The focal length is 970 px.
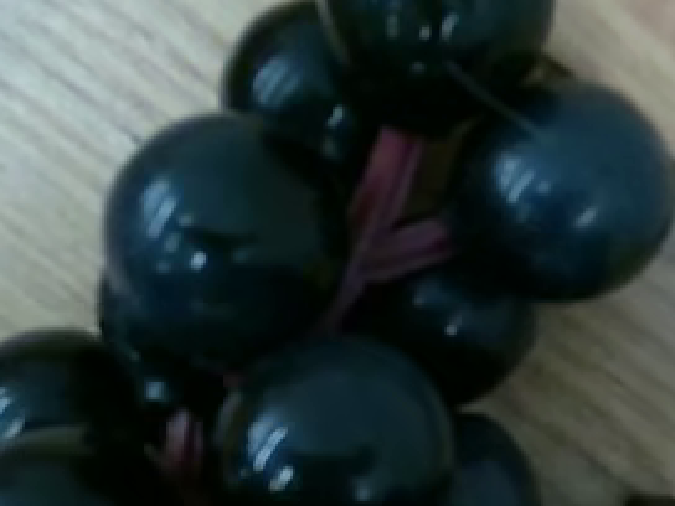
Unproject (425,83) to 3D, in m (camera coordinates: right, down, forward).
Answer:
(0.007, -0.014, 0.078)

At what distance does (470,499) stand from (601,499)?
34mm

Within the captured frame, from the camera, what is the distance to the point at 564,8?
0.09 meters

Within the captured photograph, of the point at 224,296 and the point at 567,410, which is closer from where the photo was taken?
the point at 224,296

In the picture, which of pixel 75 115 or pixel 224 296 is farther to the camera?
pixel 75 115

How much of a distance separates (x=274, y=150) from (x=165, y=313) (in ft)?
0.05

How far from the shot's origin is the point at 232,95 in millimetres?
94

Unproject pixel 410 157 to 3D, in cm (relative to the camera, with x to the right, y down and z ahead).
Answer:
(0.7, -0.9, 8.8)

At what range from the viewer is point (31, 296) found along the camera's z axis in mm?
121

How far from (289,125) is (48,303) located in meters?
0.05

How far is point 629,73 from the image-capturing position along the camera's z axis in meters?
0.09

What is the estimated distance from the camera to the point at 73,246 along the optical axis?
11.9 centimetres

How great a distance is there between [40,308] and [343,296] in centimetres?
4.9

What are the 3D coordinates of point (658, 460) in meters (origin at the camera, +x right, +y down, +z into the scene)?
(0.039, 0.025, 0.113)

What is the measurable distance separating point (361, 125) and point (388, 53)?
0.01 meters

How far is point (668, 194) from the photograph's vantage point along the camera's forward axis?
0.08 meters

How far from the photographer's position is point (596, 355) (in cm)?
11.2

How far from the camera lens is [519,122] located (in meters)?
0.08

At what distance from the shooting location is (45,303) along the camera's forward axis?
12.1 centimetres

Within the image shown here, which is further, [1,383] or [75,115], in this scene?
[75,115]
